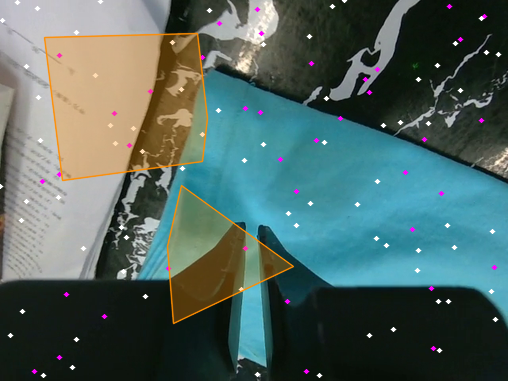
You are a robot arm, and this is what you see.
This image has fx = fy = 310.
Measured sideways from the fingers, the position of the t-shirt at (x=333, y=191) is 4.0 cm right.
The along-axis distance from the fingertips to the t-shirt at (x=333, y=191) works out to 1.8 cm.
